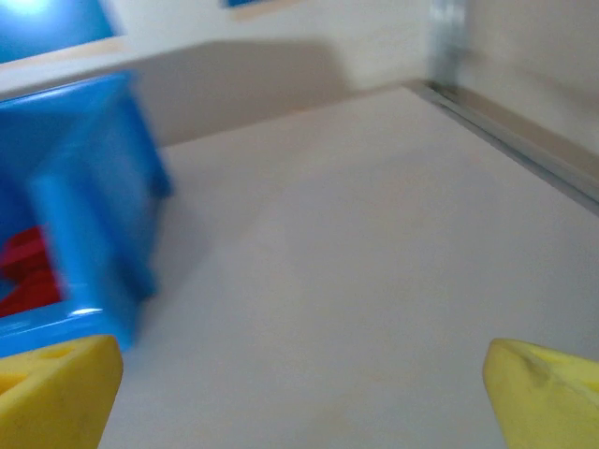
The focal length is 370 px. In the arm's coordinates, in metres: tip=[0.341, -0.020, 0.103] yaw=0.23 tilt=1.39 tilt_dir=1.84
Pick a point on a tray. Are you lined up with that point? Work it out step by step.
Tray: pixel (88, 215)
Where the gripper would land, going straight down: below the image
Gap right in the image ≈ -0.119 m
Gap up in the image ≈ 0.105 m
Image right, in the arm's axes = (cos(yaw), sin(yaw)) = (cos(0.23), sin(0.23)) = (0.974, 0.228)
Image up, in the arm's axes = (-sin(yaw), cos(yaw)) = (-0.228, 0.974)
Move = gap right × image right + gap up × image up = -0.119 × (0.974, 0.228) + 0.105 × (-0.228, 0.974) = (-0.140, 0.075) m
Goal = tip + move = (0.341, -0.020) + (-0.140, 0.075) = (0.201, 0.055) m
Distance to move = √((-0.140)² + 0.075²) = 0.159 m
Lined up (within 0.02 m)? 0.159 ≥ 0.02, so no
